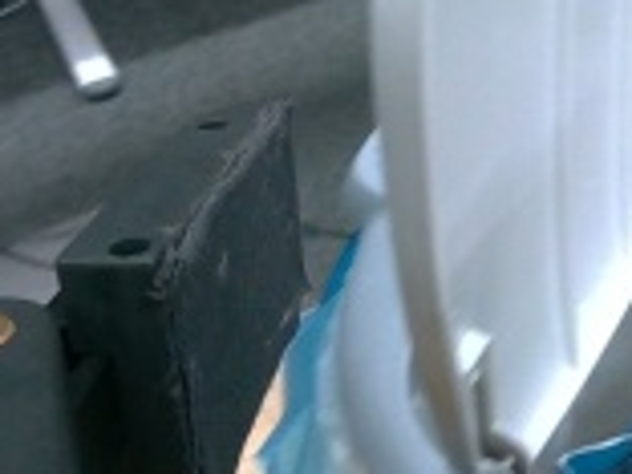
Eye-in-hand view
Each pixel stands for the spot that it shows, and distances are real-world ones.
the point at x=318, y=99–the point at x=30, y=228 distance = 21.0 inches
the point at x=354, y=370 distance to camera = 6.2 inches
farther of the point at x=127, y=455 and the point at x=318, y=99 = The point at x=318, y=99
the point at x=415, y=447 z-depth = 5.6 inches
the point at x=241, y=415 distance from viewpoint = 3.6 inches
